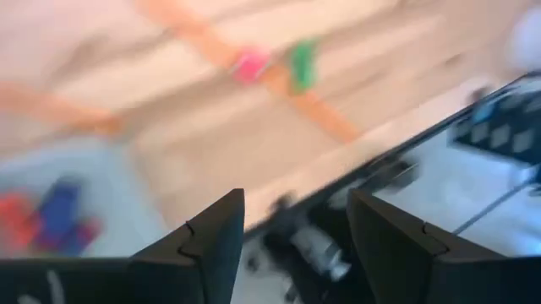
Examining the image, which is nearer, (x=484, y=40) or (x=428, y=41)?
(x=428, y=41)

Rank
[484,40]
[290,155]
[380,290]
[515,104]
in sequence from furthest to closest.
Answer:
[515,104] → [484,40] → [290,155] → [380,290]

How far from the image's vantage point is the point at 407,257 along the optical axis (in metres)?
0.068

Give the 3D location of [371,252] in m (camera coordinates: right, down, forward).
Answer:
(0.031, 0.031, 0.086)

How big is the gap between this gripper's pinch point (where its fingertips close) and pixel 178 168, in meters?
0.198

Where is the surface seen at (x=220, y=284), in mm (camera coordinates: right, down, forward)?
(-14, 35, 73)

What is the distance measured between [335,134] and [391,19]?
0.155 meters

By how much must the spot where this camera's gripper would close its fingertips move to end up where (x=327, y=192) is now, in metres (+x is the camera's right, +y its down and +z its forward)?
(0.065, 0.033, 0.264)

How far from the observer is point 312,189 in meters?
0.361

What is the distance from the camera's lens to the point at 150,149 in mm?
259

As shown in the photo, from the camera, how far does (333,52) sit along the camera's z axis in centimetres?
31.0

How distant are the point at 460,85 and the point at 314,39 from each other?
0.909ft

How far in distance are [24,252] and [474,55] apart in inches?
23.59

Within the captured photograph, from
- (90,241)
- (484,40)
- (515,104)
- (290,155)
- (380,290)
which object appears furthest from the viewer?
(515,104)

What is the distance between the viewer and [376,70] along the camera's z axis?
345 millimetres

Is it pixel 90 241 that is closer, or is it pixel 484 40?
pixel 90 241

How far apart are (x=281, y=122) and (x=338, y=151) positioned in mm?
97

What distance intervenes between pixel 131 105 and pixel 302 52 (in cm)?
17.8

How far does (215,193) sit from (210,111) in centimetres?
9.2

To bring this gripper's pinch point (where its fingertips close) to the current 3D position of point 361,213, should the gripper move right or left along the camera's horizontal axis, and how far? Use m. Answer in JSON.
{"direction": "right", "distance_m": 0.020}

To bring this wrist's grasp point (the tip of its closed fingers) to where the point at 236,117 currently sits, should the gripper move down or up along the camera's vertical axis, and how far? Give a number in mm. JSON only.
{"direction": "up", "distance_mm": 57}

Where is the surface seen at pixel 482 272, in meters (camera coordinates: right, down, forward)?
(0.036, 0.020, 0.046)

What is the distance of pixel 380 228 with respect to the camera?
0.080 metres

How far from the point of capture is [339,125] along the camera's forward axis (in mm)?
346

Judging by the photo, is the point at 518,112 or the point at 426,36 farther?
the point at 518,112

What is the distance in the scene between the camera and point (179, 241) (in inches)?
2.55

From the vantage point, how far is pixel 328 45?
0.998 feet
